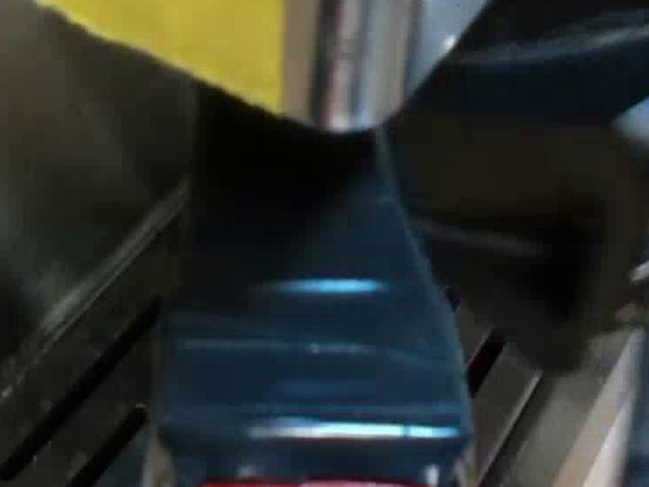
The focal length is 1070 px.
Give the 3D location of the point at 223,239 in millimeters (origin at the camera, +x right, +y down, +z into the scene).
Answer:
(-9, 0, 92)

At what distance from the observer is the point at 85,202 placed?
0.267 meters

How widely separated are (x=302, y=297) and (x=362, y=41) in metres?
0.028

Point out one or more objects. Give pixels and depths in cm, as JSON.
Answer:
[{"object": "handle", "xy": [305, 357], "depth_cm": 8.3}]

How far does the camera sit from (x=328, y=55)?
6.5 cm

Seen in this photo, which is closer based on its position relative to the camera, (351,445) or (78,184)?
(351,445)

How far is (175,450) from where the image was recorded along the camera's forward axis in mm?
79

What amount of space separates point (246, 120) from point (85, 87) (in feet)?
0.502

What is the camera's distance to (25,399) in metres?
0.257

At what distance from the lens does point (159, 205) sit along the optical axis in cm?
30.3

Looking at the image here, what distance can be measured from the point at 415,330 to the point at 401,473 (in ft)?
0.038

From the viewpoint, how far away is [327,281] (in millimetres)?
89

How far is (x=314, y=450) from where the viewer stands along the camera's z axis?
3.16 inches

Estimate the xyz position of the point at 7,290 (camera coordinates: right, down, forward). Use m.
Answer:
(-0.075, 0.011, 0.249)

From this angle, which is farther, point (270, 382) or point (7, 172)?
point (7, 172)

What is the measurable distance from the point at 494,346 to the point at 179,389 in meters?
0.209

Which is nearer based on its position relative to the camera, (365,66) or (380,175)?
(365,66)

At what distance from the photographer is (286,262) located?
9.0 centimetres
